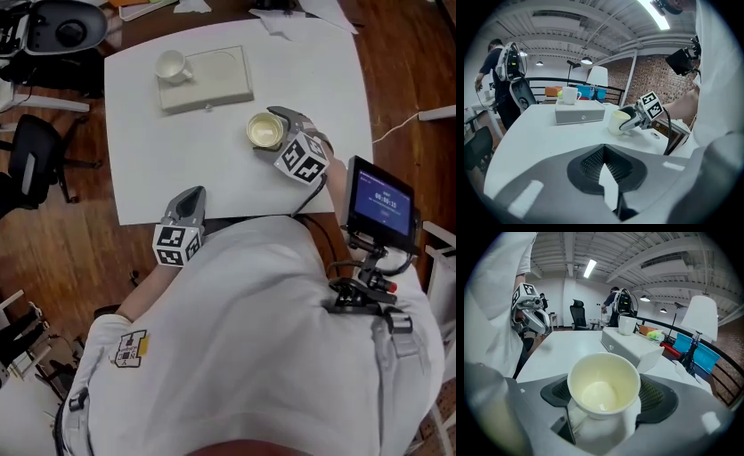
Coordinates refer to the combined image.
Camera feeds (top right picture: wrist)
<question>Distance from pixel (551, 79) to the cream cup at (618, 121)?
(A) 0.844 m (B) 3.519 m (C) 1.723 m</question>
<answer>C</answer>
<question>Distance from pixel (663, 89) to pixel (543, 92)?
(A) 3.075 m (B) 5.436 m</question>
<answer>B</answer>
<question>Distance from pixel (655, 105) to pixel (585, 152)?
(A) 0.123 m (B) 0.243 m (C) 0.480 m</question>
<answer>B</answer>
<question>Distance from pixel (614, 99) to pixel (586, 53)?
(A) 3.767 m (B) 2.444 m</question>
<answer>A</answer>
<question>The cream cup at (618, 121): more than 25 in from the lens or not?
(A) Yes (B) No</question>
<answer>B</answer>
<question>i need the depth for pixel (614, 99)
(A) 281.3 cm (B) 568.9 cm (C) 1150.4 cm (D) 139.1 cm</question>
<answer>A</answer>
